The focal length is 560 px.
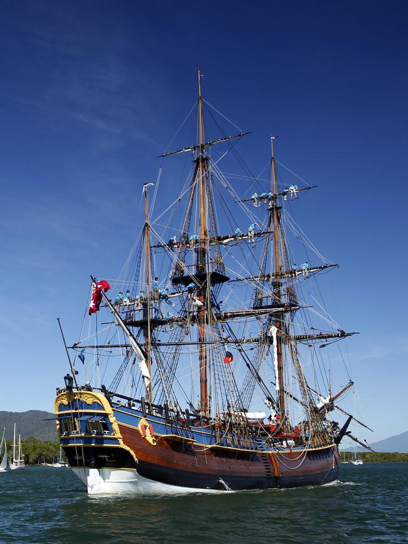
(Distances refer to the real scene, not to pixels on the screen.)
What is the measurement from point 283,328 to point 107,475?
1367 inches

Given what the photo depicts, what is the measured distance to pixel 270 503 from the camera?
119ft

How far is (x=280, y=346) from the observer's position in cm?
6394

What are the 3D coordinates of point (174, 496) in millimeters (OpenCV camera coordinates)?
(-1907, 14333, 36125)

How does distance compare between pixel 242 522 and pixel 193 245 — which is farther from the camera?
pixel 193 245

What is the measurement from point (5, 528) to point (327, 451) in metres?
36.9

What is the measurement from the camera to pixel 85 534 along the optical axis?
24.8 m

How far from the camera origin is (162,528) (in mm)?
26000

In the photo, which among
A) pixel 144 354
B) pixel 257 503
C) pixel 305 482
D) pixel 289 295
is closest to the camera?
pixel 257 503

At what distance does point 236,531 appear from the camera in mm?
26328

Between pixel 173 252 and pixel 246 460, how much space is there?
66.8 ft

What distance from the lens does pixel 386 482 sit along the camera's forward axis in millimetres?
67375

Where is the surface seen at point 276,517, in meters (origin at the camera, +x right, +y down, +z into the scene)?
(3.91, 13.28, 30.48)

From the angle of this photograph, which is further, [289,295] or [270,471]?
[289,295]

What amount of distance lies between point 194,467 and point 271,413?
67.6 feet

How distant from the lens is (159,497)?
3512 centimetres

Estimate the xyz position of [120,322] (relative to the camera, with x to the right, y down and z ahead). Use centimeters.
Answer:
(-582, 349, 3925)

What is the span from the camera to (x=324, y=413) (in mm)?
60750

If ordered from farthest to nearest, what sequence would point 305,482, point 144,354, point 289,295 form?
point 289,295, point 305,482, point 144,354

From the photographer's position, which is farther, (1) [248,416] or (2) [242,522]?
(1) [248,416]

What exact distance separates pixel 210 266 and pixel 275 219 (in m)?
18.9

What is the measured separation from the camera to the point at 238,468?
42.0 metres

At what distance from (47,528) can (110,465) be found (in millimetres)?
8064
